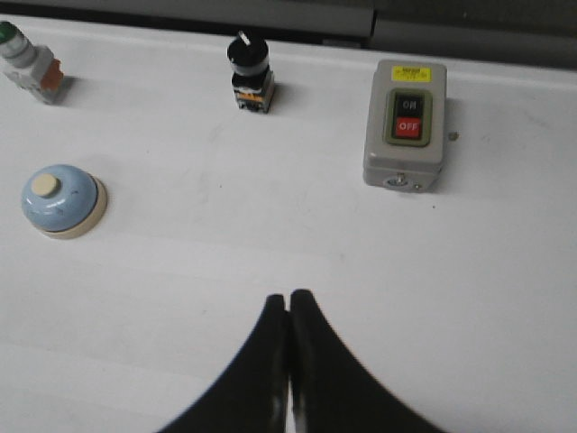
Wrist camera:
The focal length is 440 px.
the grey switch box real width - 5.7 centimetres
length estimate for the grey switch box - 10.6 centimetres
